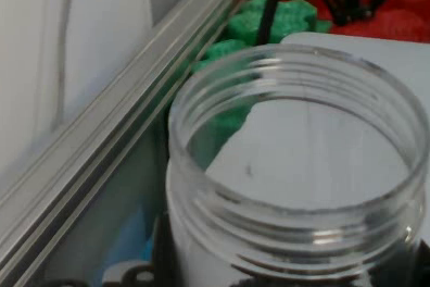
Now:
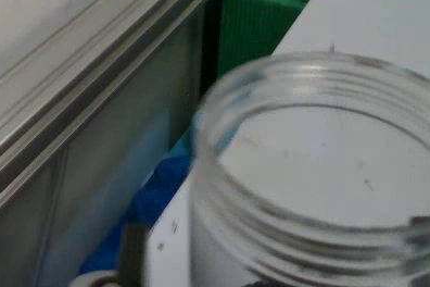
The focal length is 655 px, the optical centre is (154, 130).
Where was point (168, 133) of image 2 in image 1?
[145, 227]
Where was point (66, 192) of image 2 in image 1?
out of view
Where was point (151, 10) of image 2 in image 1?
[101, 146]
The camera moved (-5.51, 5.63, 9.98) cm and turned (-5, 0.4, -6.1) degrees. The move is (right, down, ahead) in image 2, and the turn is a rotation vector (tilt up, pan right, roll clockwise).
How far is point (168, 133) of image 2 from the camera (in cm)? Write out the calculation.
In image 1: (145, 227)
Lens distortion: small
With the camera's turn undone = (145, 227) rotated by (5, -0.4, 6.1) degrees = (133, 168)
Shift in x = 133 - 168 = -35 px
Pixels from centre = 133 - 154 = -21 px
Depth = (focal length * move right - pixels from centre * move ahead) / shift = (655 * (-5.51) - (-21) * 9.98) / (-35) = (-3609.05 - (-209.58)) / (-35) = -3399.47 / (-35) = 97.1 cm
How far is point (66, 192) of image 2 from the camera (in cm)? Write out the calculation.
In image 1: out of view, so can't triangulate
Estimated depth: about 71.9 cm
